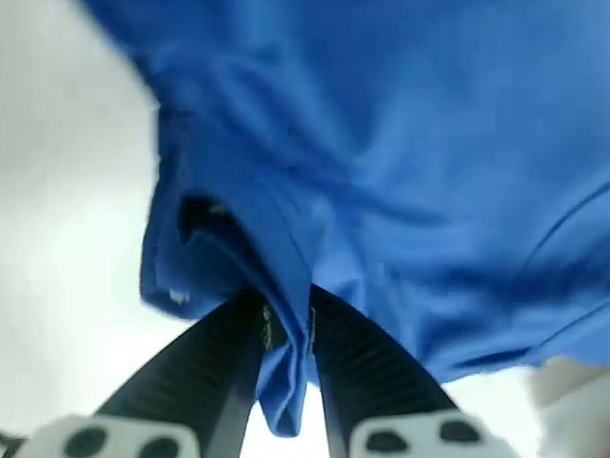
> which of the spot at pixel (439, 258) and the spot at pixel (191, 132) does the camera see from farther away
The spot at pixel (439, 258)
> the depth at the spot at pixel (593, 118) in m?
0.140 m
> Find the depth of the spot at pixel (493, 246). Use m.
0.158 m
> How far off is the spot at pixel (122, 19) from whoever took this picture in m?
0.132 m
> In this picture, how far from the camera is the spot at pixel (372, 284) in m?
0.159 m
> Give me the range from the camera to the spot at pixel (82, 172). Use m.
0.154 m
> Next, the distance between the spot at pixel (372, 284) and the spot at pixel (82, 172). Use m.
0.106 m
